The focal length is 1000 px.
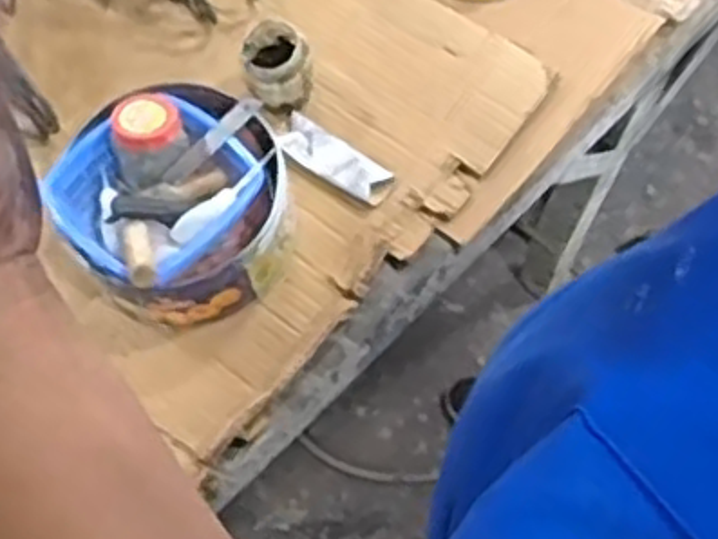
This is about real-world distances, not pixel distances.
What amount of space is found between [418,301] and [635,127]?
0.37 metres

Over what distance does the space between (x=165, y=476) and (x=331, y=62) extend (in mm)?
670

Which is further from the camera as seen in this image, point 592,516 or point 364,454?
point 364,454

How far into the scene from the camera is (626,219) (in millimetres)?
1556

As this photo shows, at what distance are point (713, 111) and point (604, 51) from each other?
79.1 centimetres

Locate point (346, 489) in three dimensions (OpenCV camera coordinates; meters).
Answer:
(-0.018, 0.318, 1.442)

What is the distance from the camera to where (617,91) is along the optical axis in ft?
3.07

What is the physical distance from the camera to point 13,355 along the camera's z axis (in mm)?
284

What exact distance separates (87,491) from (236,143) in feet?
1.85

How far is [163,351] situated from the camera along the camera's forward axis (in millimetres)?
838

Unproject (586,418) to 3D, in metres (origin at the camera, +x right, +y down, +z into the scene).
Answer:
(0.066, 0.043, 0.290)

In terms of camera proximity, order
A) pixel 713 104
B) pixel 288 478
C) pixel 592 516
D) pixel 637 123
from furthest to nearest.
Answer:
pixel 713 104 → pixel 288 478 → pixel 637 123 → pixel 592 516

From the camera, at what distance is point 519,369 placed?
370 millimetres

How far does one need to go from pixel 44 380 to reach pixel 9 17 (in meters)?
0.78

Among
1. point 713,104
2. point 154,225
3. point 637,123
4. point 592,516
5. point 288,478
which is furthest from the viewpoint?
point 713,104

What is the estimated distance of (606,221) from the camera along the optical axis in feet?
5.08

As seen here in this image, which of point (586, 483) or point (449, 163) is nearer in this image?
point (586, 483)

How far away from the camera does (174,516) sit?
31.6cm

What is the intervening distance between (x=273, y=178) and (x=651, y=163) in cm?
95.6

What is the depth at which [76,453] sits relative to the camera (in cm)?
29.5

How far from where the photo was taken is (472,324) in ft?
4.95

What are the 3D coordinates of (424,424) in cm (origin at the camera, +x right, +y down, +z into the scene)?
(9.6, 22.8, 147.3)

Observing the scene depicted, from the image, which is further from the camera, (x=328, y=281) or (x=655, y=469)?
(x=328, y=281)
